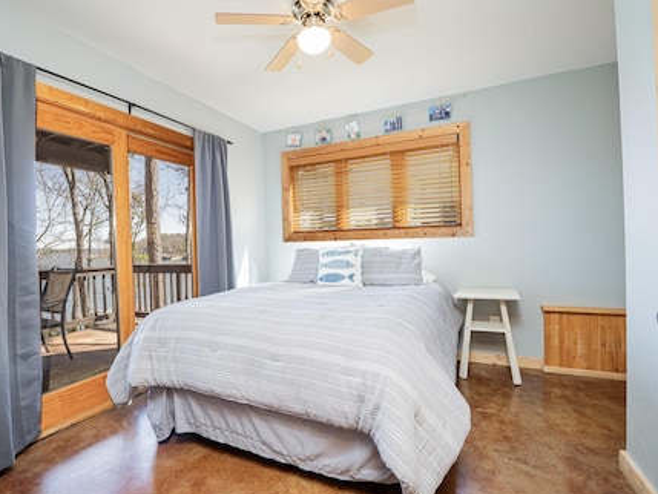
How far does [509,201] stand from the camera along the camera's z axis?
10.2ft

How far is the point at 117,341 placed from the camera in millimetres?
2401

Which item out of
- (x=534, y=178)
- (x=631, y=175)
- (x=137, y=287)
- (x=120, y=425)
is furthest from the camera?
(x=534, y=178)

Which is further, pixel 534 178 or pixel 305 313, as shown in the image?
pixel 534 178

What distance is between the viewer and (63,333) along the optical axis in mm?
2222

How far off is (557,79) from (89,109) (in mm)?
3632

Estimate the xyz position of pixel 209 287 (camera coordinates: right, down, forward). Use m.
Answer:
(-1.13, 0.38, 3.07)

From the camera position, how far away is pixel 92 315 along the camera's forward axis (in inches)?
91.7

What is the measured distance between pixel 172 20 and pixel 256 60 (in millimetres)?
629

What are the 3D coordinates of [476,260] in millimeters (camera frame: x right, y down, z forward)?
(1318, 116, 3208)

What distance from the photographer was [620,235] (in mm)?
2847

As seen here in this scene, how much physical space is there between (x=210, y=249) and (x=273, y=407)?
6.40 ft

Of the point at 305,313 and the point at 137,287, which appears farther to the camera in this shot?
the point at 137,287

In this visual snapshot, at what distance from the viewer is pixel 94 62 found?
2.17m

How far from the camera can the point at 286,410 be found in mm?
1467

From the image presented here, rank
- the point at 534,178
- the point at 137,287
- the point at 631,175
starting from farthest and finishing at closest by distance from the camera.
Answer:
the point at 534,178
the point at 137,287
the point at 631,175

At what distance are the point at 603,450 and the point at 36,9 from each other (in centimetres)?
388

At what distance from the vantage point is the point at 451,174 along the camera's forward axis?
10.8ft

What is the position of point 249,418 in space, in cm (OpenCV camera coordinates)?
(-41, 86, 169)

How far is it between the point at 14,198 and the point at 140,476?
5.25 ft

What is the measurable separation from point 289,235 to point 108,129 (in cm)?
209

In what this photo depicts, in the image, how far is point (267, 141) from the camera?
13.1 ft

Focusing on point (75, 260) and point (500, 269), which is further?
point (500, 269)
